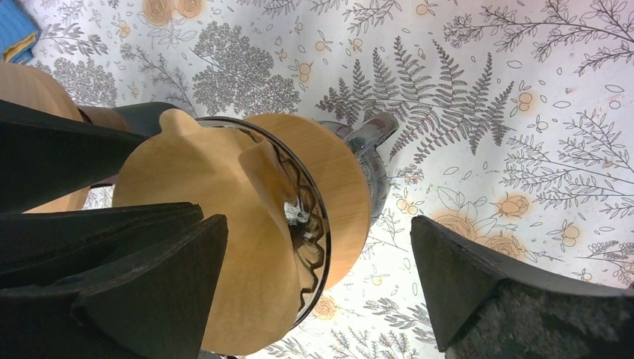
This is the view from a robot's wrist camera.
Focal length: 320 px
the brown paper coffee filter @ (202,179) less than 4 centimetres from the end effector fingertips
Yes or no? No.
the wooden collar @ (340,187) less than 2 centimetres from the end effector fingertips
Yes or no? No.
